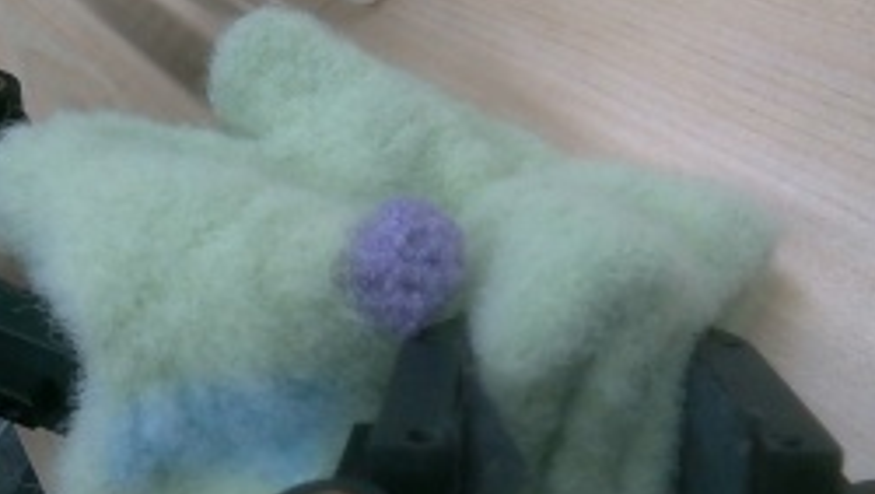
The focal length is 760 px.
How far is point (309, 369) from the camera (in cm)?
9.7
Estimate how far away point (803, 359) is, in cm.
11.0
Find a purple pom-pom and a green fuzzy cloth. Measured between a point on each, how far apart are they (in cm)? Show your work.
Purple pom-pom: at (404, 254), depth ≈ 9.2 cm
Green fuzzy cloth: at (173, 225), depth ≈ 11.4 cm
Gap across the image ≈ 3.8 cm
Depth gap = 11.4 − 9.2 = 2.2 cm
Total distance = √(gap across the image² + depth gap²) = √(3.8² + 2.2²) = 4.4 cm
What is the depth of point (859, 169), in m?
0.12
